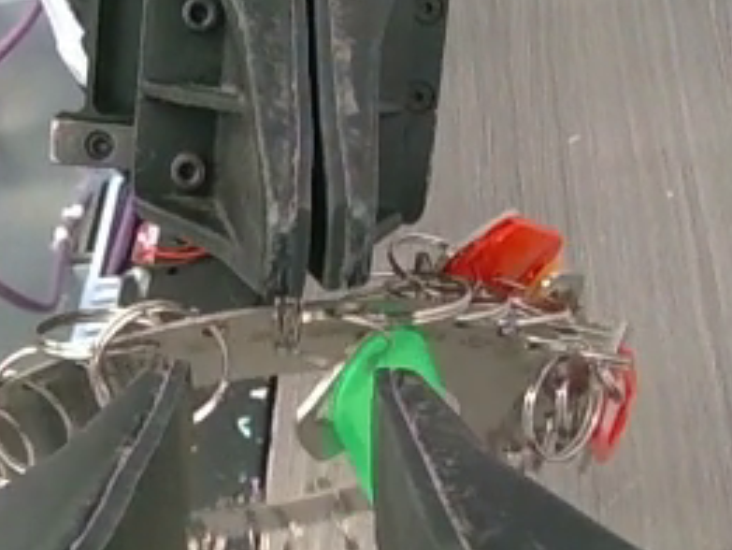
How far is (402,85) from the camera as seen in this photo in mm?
218

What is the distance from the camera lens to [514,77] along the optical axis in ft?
2.281

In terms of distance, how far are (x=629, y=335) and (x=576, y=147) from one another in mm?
133

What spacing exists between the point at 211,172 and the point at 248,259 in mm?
54

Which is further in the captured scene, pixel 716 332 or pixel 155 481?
pixel 716 332

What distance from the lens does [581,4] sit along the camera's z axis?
2.360 ft

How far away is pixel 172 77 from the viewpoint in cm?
20.7

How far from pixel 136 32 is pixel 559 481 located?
0.371m

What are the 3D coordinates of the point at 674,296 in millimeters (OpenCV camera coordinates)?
(158, 11, 577)

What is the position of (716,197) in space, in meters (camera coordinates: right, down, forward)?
(0.189, -0.042, 0.607)

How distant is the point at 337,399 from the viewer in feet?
0.558

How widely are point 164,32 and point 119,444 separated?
0.377 ft

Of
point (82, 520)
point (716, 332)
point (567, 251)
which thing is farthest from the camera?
point (567, 251)

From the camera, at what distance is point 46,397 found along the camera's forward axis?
0.168 meters

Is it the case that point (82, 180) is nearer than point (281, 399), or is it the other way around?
point (281, 399)

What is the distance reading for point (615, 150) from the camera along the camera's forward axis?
2.106 ft

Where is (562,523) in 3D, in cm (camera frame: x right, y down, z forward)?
(1.6, 2.0, 9.1)

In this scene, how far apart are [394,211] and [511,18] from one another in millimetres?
540

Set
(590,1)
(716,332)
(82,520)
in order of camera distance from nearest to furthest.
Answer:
(82,520) < (716,332) < (590,1)

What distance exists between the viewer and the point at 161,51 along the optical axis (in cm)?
20.6

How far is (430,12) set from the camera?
225mm

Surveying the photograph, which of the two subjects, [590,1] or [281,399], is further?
[590,1]

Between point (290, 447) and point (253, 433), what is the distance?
0.075 feet
